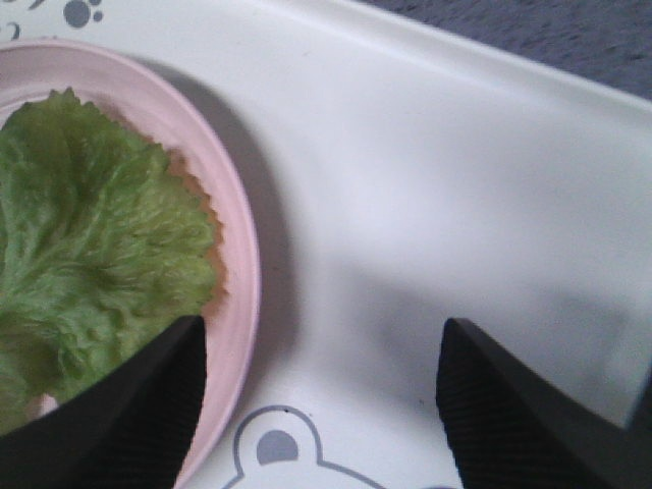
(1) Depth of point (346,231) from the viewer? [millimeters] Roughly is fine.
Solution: 209
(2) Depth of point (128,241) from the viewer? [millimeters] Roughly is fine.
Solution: 207
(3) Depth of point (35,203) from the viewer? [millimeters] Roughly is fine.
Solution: 201
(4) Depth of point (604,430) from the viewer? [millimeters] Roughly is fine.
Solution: 74
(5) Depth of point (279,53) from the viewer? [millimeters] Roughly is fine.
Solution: 220
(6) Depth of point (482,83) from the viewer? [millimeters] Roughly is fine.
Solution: 205
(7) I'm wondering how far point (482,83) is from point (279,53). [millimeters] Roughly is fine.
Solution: 87
